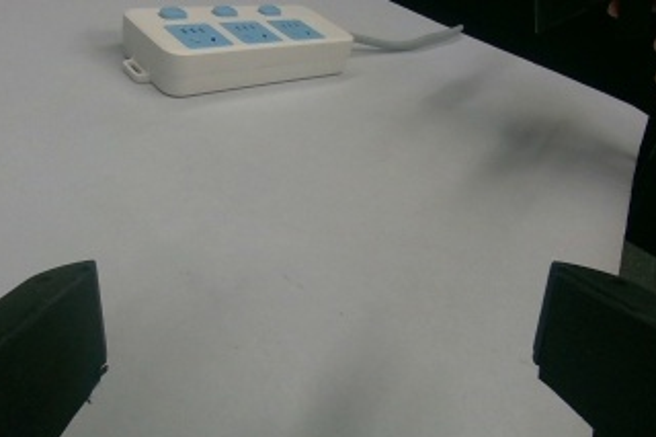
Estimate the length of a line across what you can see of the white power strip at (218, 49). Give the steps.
Real size ≈ 16.6 cm
Opposite edges: (125, 52), (349, 47)
Size in the image = √((349 - 125)² + (52 - 47)²) = 224 px
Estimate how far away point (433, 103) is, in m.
0.36
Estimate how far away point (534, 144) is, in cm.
34.9
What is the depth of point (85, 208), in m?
0.20
